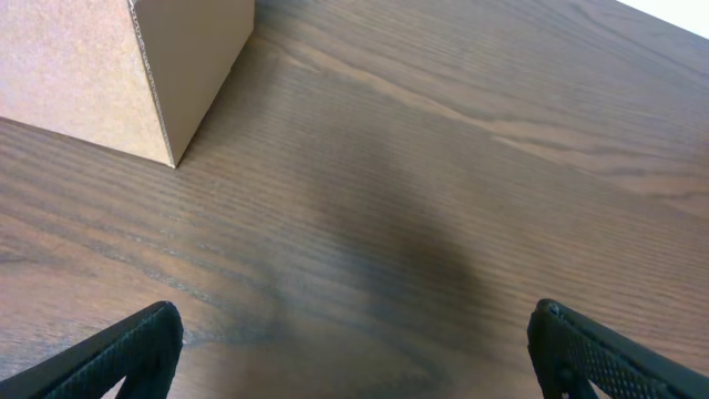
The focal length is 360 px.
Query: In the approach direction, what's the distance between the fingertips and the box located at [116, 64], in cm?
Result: About 7.7 centimetres
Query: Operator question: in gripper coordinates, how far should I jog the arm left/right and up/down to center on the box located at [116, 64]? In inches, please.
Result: Left: 3.7 inches; up: 2.4 inches
